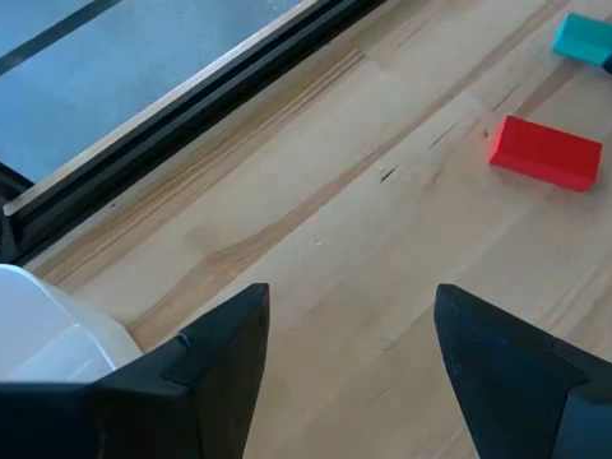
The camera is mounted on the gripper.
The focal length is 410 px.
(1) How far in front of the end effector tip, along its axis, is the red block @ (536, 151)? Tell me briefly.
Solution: Approximately 160 millimetres.
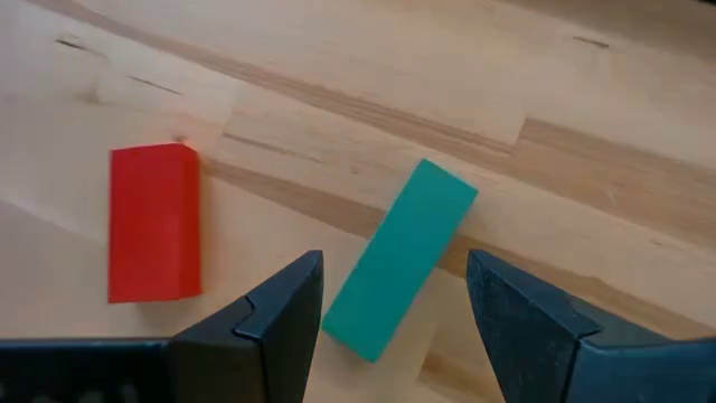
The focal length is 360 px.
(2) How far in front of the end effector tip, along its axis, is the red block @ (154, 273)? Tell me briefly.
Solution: Approximately 24 millimetres.
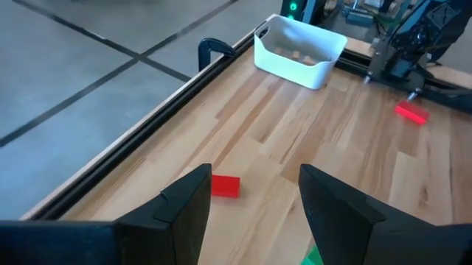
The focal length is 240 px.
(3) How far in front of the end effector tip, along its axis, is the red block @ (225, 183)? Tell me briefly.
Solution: Approximately 229 millimetres.
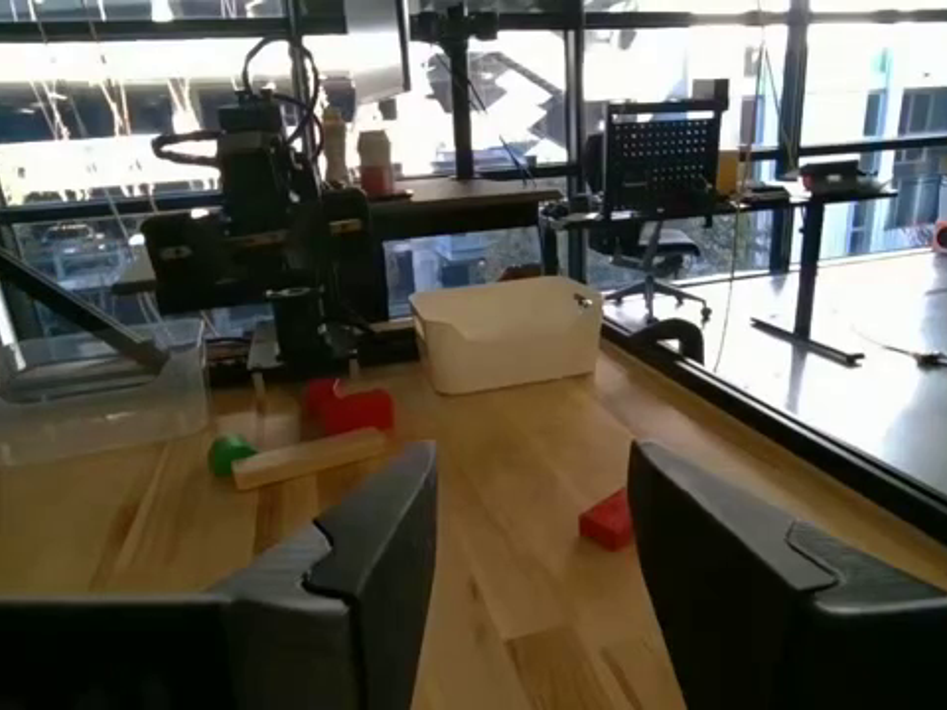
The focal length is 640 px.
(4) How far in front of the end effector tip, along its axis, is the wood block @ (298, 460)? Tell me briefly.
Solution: Approximately 360 millimetres.
